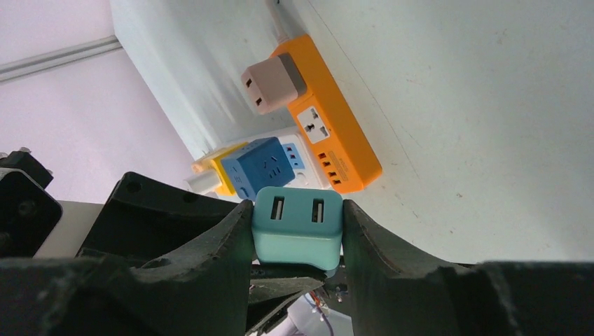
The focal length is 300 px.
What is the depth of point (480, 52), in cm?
18.5
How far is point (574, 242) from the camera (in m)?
0.200
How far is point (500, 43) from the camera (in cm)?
17.5
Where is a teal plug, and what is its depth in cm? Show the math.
Position in the image: (298, 213)
Edge pixels: (294, 262), (299, 188)
Apparent span = sqrt((299 - 294)^2 + (262 - 188)^2) = 74 px
Actual span ≈ 3.5 cm
Depth = focal length * actual span / apparent span = 300 * 3.5 / 74 = 14.2 cm
